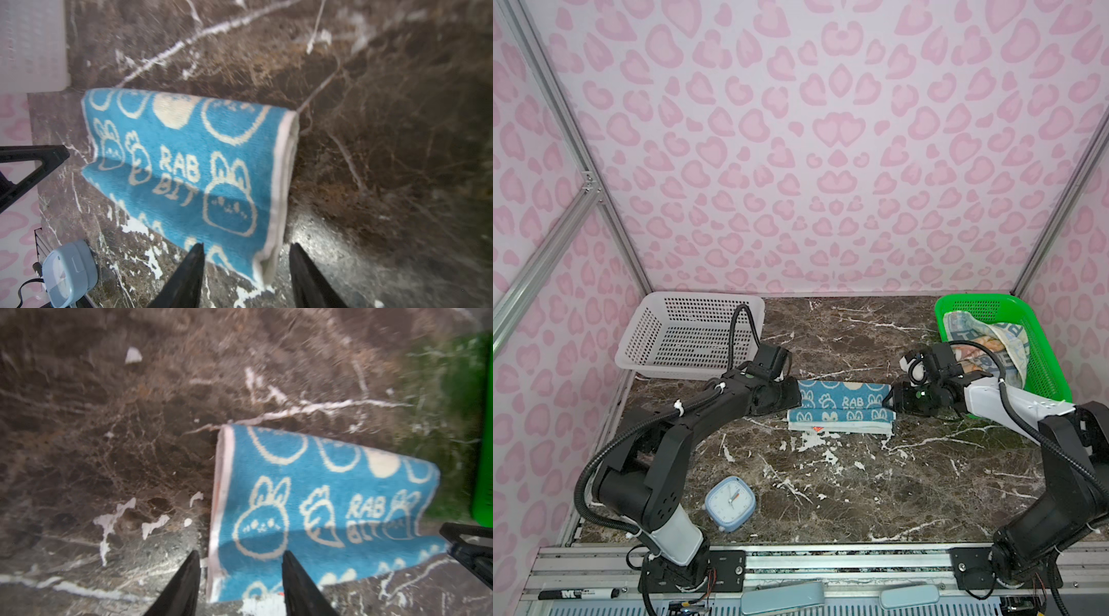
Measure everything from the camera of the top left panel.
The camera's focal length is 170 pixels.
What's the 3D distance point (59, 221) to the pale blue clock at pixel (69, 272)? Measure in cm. Straight line: 19.0 centimetres.
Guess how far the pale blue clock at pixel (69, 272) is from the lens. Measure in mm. That's 288 millimetres.
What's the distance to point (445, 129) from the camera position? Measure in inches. Somewhere near 3.3 inches.
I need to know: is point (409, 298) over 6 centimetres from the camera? Yes.
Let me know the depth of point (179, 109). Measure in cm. Estimated at 13.3 centimetres.
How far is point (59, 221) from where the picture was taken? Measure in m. Depth: 0.406 metres.
